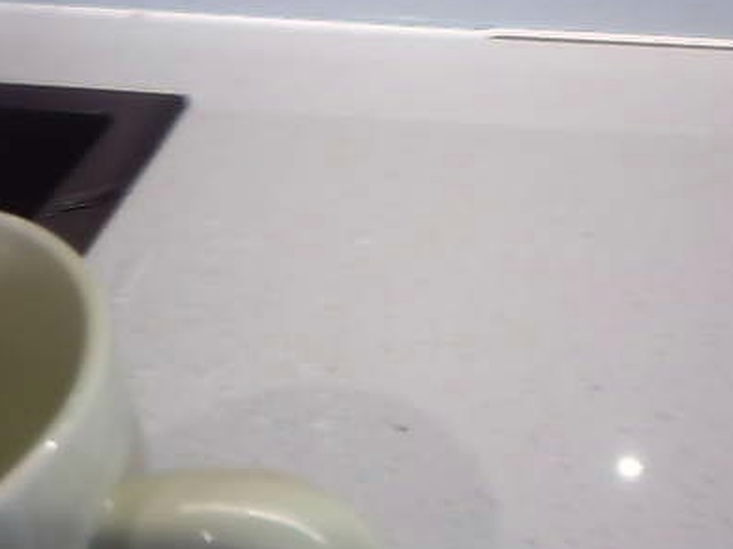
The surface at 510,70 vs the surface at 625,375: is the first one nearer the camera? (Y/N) N
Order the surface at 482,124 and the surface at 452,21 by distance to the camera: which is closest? the surface at 482,124
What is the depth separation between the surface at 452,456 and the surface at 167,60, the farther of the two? about 220 millimetres
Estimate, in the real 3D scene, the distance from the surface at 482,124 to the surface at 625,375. about 171 millimetres
